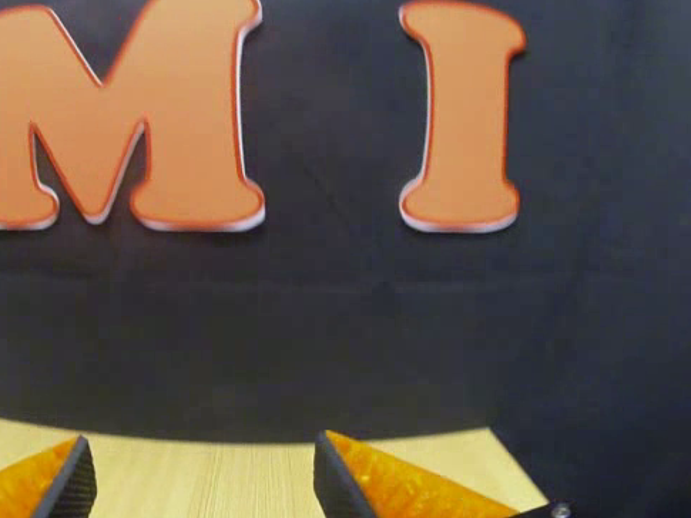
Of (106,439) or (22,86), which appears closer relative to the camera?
(22,86)

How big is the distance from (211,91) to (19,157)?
0.808 feet

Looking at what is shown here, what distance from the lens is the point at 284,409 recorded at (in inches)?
22.47

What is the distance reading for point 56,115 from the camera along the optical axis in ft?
1.428

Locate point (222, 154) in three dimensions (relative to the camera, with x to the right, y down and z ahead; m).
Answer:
(-0.123, -0.127, 0.474)

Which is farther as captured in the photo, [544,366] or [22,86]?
[544,366]

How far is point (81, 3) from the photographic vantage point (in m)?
0.407

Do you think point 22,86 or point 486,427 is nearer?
point 22,86

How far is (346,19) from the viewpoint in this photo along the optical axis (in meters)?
0.465

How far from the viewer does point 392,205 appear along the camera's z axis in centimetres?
51.5

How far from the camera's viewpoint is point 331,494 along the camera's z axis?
0.125 m

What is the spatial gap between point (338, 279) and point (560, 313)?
1.042 ft

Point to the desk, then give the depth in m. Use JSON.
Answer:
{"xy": [247, 498], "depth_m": 0.490}

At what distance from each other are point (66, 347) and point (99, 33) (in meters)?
0.451

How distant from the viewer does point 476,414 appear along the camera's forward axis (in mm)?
616

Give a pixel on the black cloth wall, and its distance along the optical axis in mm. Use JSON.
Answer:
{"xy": [203, 335], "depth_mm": 529}

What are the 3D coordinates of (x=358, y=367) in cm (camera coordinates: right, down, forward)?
(2.1, 14.8, 56.6)

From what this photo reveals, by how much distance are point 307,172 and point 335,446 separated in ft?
1.305

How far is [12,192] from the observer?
0.450 metres
